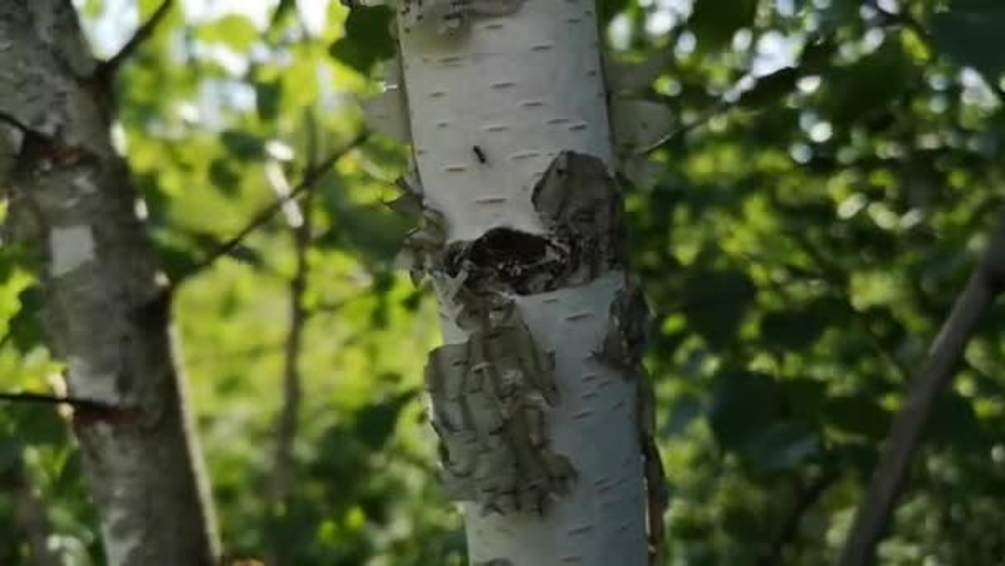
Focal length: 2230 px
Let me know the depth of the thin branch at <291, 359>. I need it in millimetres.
2158 mm from the camera.
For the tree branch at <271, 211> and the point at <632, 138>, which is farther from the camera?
the tree branch at <271, 211>
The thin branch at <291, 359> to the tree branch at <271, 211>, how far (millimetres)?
Close to 664 mm.
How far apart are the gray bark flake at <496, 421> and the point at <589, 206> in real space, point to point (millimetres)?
roughly 119 mm
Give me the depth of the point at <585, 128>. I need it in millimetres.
1138 mm.
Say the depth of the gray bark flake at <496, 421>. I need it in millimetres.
That's 1134 mm.
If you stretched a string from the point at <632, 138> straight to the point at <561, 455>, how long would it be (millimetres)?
Close to 175 mm.
